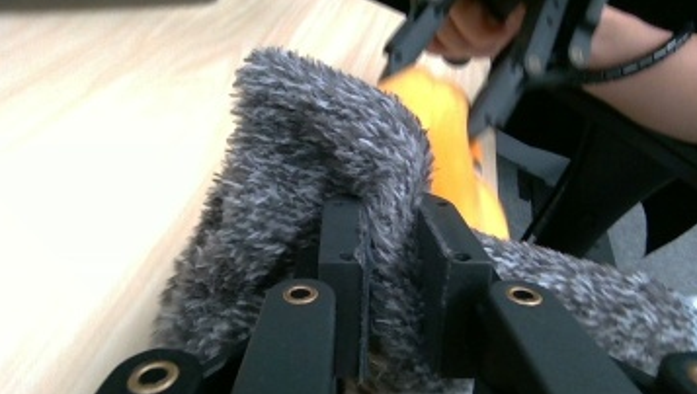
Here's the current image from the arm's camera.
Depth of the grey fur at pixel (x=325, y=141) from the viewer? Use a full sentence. Along the camera's viewing axis, the grey fur at pixel (x=325, y=141) is 3.4 in out.
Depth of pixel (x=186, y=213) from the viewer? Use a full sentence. Along the camera's viewing axis, pixel (x=186, y=213) is 8.9 in out.
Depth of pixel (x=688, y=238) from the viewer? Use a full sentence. Along the camera's viewing axis, pixel (x=688, y=238) is 65.5 in out.
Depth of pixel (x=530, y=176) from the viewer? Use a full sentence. Along the camera's viewing axis, pixel (x=530, y=176) is 61.9 in out.
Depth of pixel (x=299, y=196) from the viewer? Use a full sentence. Along the camera's viewing axis, pixel (x=299, y=196) is 3.5 in out.
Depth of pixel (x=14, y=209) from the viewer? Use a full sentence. Along the camera's viewing axis, pixel (x=14, y=209) is 7.8 in out.
